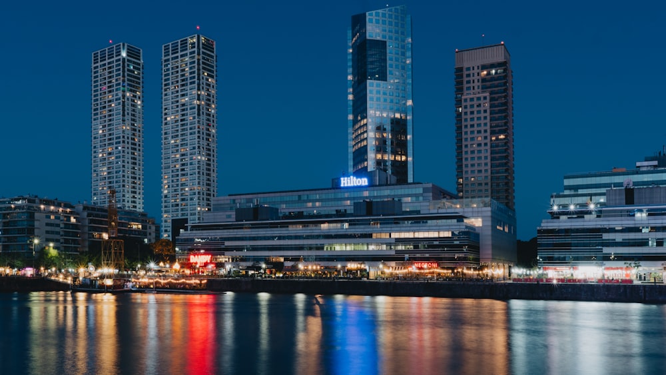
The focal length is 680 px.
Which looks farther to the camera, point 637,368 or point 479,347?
point 479,347

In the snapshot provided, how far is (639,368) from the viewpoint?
56.2m

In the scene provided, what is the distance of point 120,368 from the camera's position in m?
54.9

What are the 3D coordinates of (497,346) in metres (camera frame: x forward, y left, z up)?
(68.06, -16.37, -15.87)

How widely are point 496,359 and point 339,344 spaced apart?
16.7 metres

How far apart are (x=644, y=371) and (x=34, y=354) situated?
53.8 metres

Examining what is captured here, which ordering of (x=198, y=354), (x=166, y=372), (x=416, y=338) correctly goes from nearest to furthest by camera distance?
(x=166, y=372), (x=198, y=354), (x=416, y=338)

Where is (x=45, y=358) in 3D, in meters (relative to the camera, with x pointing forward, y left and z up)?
(61.22, 25.77, -15.29)

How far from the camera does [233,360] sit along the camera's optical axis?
59125mm

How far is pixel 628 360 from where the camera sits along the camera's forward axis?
60688 millimetres

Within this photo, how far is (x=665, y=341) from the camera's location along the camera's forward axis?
72875 mm

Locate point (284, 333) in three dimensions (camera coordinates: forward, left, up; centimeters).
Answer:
(7881, 557, -1684)

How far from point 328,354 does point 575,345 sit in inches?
1015

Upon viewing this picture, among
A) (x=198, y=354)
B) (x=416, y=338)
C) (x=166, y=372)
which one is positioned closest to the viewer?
(x=166, y=372)

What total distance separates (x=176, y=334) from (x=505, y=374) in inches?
1593

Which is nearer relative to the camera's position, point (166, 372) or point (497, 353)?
point (166, 372)

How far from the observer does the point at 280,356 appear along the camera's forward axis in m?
61.6

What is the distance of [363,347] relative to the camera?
67.5 m

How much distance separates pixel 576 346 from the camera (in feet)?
225

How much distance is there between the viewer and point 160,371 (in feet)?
175

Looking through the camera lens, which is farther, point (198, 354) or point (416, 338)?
point (416, 338)

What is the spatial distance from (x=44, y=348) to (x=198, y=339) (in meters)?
15.2

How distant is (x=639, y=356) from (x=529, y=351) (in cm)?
972
